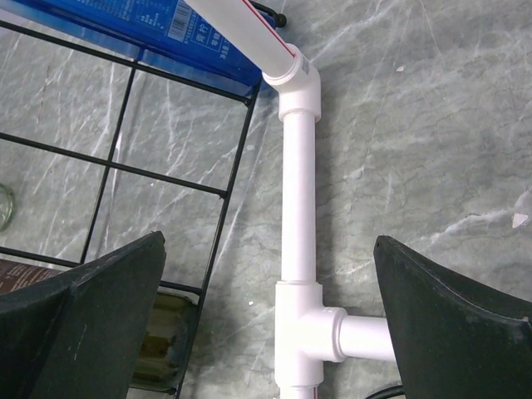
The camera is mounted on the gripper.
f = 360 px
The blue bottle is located 20.7 cm from the end effector's fingertips.
